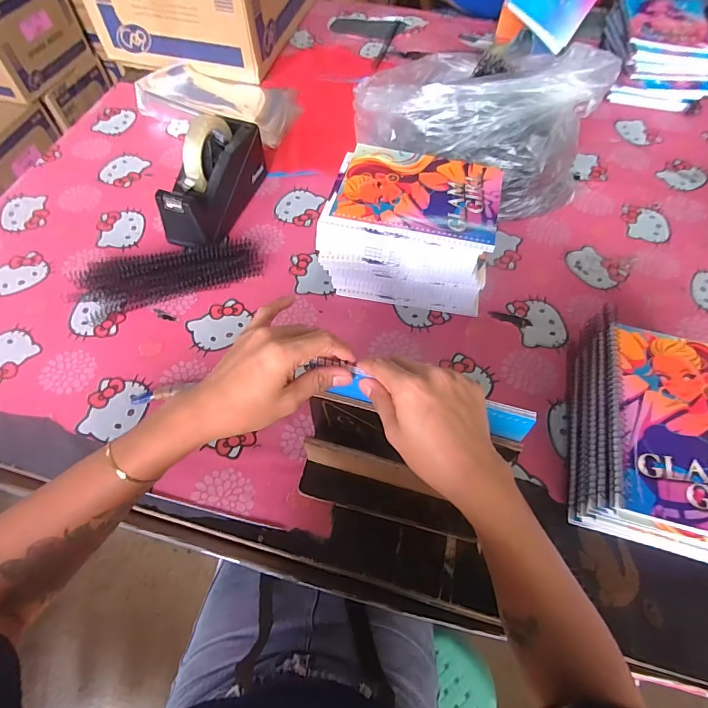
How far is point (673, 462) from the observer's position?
0.38 meters

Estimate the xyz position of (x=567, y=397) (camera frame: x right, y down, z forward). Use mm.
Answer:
(264, 54, 524)

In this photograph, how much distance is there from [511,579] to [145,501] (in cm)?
36.9

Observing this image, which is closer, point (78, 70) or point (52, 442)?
point (52, 442)

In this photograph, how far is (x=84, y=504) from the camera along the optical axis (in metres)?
0.31

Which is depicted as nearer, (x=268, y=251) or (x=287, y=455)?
(x=287, y=455)

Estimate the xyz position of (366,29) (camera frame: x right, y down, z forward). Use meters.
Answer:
(0.030, -0.775, 1.008)

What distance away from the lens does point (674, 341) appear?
448mm

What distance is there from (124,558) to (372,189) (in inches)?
49.36

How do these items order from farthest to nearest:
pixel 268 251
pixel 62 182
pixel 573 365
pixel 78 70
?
pixel 78 70 > pixel 62 182 > pixel 268 251 > pixel 573 365

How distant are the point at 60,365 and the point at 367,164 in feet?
1.55

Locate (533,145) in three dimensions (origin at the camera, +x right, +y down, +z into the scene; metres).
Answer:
(0.250, -0.290, 0.586)

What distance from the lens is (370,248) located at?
0.53m

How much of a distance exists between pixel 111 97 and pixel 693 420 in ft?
3.62

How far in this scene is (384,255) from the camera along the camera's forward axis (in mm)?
527

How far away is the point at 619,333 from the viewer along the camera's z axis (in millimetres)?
451

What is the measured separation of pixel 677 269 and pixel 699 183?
0.764 ft

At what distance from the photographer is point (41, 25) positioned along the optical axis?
5.406 feet

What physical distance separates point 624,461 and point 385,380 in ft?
0.78

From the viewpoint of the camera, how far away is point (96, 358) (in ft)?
1.79

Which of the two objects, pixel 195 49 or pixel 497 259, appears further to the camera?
pixel 195 49

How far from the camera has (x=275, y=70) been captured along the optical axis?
90.6 cm

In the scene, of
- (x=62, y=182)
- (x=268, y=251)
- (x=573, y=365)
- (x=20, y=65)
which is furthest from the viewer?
(x=20, y=65)
